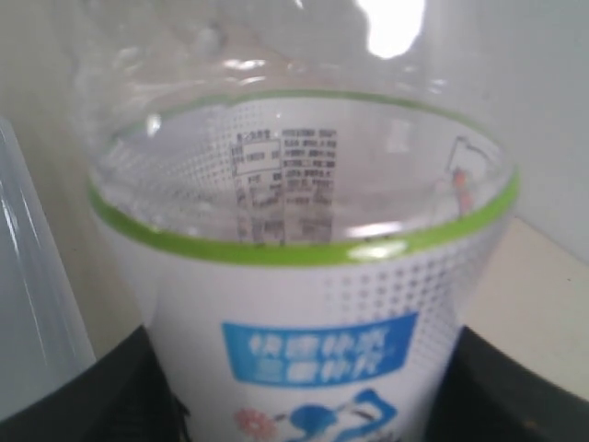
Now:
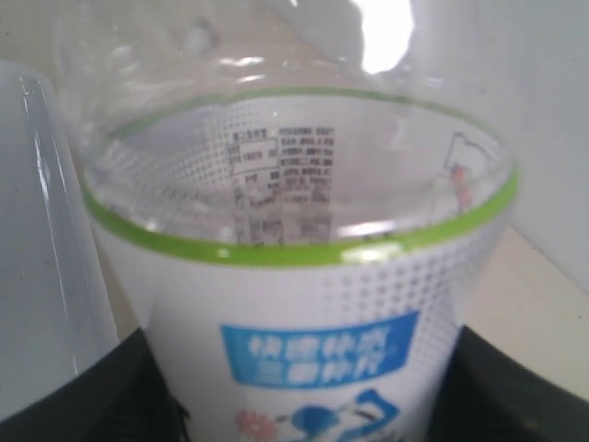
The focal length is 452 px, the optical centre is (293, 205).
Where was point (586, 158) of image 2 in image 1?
[545, 122]
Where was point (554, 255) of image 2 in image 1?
[530, 221]
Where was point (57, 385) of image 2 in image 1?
hidden
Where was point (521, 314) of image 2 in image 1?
[502, 283]
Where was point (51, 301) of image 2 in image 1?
[23, 337]
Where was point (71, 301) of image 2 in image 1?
[43, 334]
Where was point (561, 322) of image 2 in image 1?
[544, 285]
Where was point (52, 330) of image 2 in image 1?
[27, 365]
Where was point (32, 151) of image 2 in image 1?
out of view
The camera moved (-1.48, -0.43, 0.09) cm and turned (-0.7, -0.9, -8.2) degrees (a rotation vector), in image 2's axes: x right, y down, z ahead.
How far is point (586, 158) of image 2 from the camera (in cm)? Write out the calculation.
Same point in image 1: (545, 122)
Lens distortion: small
With the camera's turn undone = (545, 122) rotated by (0.7, 0.9, 8.2) degrees = (565, 153)
Parallax in x = 565 - 586 = -21 px
Pixels from centre = 565 - 293 = 272 px
Depth = (focal length * move right - pixels from centre * move ahead) / parallax = (452 * (-1.48) - 272 * 0.09) / (-21) = (-668.96 - 24.48) / (-21) = -693.44 / (-21) = 33.0 cm
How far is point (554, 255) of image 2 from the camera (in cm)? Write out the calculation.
Same point in image 1: (530, 221)
Lens distortion: small
With the camera's turn undone = (530, 221) rotated by (0.7, 0.9, 8.2) degrees = (535, 250)
Parallax in x = 535 - 554 = -19 px
Pixels from centre = 535 - 293 = 242 px
Depth = (focal length * move right - pixels from centre * move ahead) / parallax = (452 * (-1.48) - 242 * 0.09) / (-19) = (-668.96 - 21.78) / (-19) = -690.74 / (-19) = 36.4 cm
